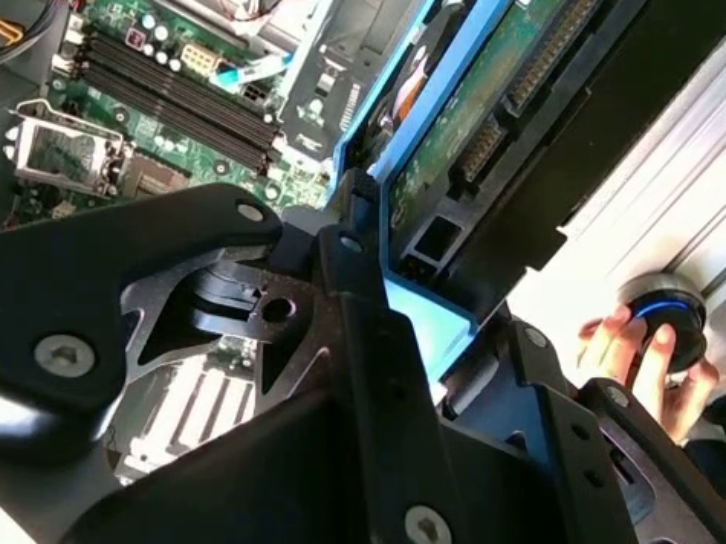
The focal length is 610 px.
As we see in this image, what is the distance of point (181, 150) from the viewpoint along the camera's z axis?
42.5 cm

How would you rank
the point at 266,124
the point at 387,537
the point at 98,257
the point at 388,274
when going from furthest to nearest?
the point at 266,124 → the point at 388,274 → the point at 98,257 → the point at 387,537

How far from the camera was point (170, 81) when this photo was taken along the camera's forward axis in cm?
39.4

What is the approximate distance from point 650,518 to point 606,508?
0.092 ft

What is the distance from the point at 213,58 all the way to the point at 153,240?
32.5 centimetres

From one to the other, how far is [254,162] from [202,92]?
0.057 meters

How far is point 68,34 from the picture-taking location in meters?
0.369

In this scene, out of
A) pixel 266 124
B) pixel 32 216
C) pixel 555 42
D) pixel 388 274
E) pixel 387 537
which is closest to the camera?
pixel 387 537

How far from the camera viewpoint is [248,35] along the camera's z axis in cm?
39.1

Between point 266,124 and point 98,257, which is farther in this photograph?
point 266,124

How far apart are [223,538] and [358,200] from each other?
0.093 metres

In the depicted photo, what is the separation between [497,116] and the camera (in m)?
0.112

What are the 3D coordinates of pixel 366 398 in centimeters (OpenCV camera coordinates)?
(0.0, 1.6, 7.7)

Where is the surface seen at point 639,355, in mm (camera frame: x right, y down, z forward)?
(206, 62, 447)

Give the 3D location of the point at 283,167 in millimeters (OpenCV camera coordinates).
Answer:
(-55, -73, 424)

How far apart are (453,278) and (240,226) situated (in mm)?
48

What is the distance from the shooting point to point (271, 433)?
2.92 inches

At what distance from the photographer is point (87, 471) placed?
2.63 inches

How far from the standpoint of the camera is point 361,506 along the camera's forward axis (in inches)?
2.52

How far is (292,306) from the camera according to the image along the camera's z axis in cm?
11.4

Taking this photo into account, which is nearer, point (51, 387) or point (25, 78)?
point (51, 387)

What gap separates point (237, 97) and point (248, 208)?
1.030 ft
